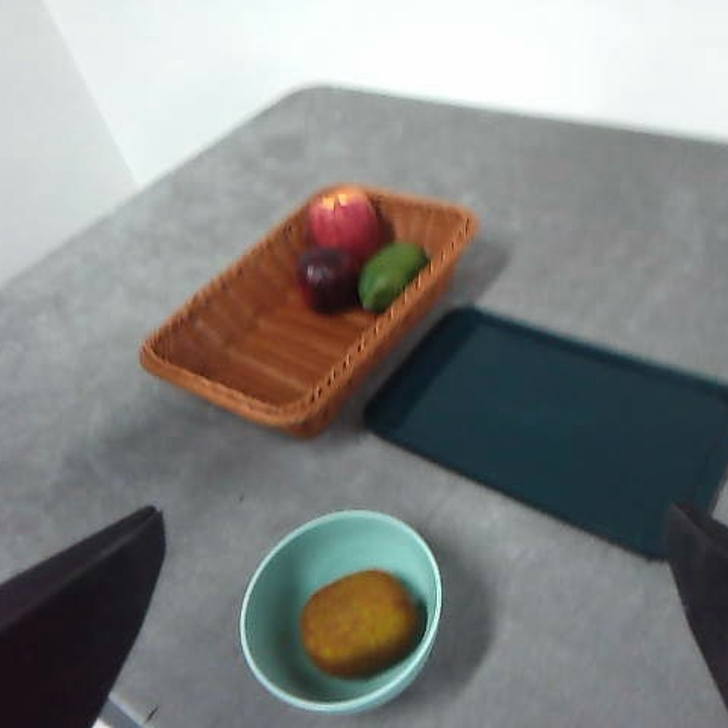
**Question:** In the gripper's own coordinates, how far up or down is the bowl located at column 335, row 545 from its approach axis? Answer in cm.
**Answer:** down: 20.3 centimetres

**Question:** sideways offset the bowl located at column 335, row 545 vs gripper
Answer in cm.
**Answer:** left: 5.2 centimetres

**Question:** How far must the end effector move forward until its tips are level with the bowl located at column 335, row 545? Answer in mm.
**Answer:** ~271 millimetres

